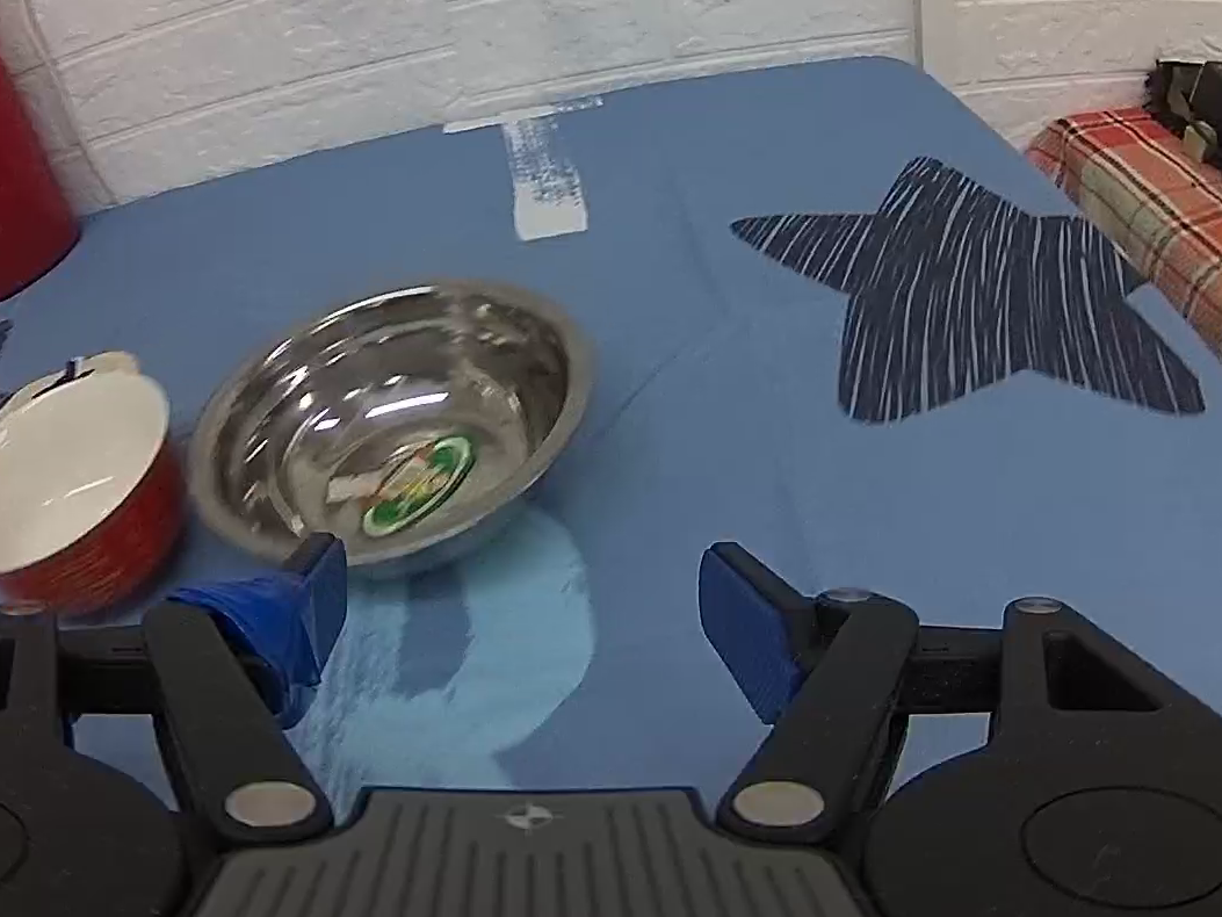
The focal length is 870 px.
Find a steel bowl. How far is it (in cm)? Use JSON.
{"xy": [406, 414], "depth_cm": 33.3}
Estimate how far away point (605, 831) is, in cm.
5.2
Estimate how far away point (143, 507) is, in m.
0.28
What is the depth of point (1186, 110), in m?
0.55
